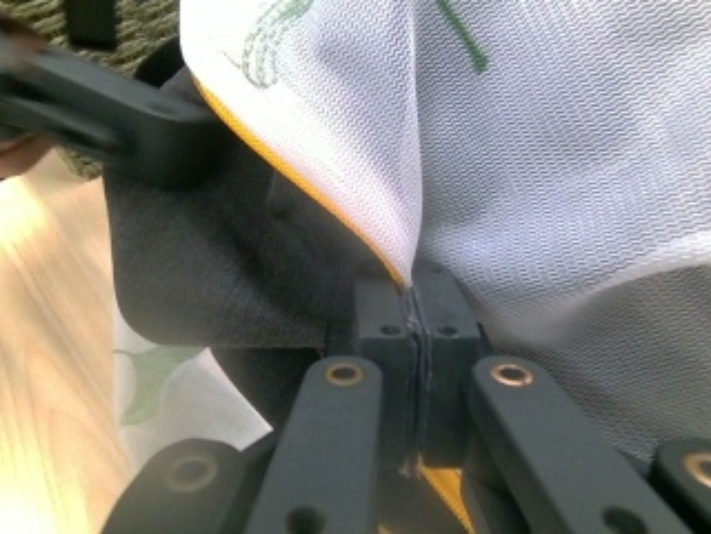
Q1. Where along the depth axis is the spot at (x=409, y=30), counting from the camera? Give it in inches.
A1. The depth is 3.5 in.

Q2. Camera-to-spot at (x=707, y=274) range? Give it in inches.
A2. Depth: 3.3 in.

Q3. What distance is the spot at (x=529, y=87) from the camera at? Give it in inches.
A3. Maybe 3.5 in.

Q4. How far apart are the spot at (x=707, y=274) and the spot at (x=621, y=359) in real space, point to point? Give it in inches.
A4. Best guess: 0.9 in.

